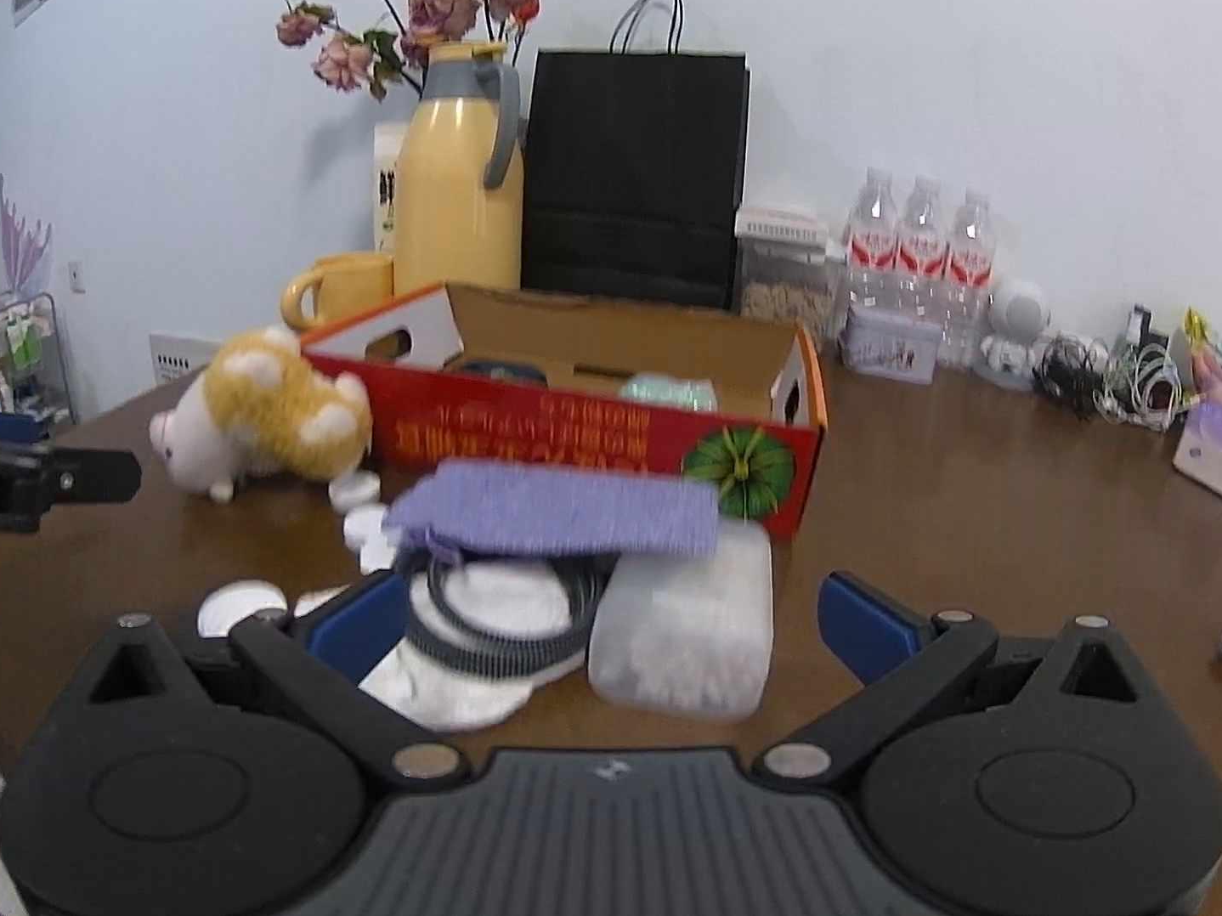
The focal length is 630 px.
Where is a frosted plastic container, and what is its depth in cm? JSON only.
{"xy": [681, 639], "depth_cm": 20.4}
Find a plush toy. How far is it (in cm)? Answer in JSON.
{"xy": [257, 413], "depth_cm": 28.9}
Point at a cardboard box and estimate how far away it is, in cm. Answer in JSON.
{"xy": [757, 448], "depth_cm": 31.3}
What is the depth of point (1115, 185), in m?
0.585
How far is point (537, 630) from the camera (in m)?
0.240
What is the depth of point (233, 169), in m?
0.931
